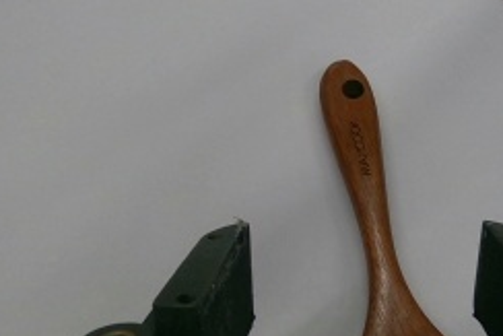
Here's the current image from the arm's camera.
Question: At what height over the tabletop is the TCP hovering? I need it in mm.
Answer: approximately 63 mm

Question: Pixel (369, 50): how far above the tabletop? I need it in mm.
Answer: approximately 0 mm

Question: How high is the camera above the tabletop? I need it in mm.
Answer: approximately 174 mm

